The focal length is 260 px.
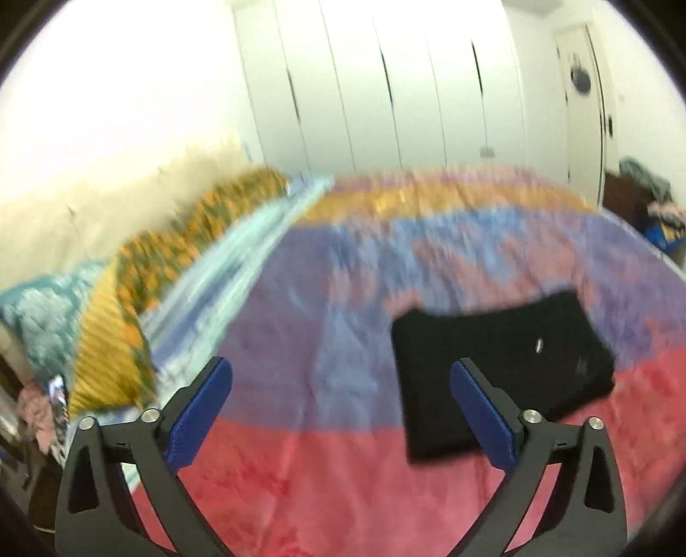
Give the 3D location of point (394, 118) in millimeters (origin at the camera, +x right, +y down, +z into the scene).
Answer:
(454, -1358, 1842)

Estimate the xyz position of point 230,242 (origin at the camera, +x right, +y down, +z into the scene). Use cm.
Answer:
(-32.9, -12.4, 74.6)

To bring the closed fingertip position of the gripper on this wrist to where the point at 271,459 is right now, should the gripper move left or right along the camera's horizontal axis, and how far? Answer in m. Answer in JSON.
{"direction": "left", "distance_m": 0.086}

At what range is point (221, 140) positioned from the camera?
1.238 meters

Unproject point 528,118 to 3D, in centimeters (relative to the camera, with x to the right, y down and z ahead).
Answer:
(186.1, -162.8, 172.4)

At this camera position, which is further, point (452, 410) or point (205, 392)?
point (452, 410)

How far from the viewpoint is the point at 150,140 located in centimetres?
75.5

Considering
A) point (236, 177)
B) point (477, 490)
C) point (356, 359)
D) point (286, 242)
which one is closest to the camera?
point (477, 490)

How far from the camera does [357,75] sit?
1.662 m

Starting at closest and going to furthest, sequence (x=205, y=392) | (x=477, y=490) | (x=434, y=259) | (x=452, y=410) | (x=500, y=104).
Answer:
(x=205, y=392) < (x=477, y=490) < (x=452, y=410) < (x=434, y=259) < (x=500, y=104)

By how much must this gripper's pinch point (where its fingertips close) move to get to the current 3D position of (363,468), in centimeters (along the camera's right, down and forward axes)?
(2.8, 17.8, 11.9)

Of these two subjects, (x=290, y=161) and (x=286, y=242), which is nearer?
(x=286, y=242)

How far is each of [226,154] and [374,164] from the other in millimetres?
1284

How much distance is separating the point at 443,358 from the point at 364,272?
0.302 meters

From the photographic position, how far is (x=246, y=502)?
21.7cm

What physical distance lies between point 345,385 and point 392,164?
6.964 feet

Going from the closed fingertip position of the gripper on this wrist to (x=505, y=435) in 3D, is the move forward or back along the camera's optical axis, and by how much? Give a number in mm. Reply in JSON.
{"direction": "back", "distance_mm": 71}

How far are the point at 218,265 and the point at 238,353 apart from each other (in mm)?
314

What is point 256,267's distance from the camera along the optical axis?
0.676 m

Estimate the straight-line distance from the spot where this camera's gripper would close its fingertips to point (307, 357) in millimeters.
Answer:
301

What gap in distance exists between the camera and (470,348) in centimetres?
33.0

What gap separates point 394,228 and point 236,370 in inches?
23.11

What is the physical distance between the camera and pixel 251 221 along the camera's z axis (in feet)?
2.824

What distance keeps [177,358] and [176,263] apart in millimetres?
294

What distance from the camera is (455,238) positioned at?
2.138 ft

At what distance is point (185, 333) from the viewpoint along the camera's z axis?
50.3 cm

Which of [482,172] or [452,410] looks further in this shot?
[482,172]
